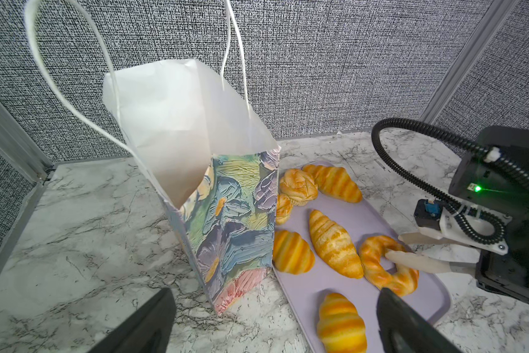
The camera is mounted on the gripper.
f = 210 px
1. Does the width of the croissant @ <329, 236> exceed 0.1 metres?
no
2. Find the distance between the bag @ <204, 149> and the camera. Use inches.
14.5 inches
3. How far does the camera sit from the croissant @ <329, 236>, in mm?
379 millimetres
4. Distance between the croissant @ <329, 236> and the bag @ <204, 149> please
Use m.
0.271 metres
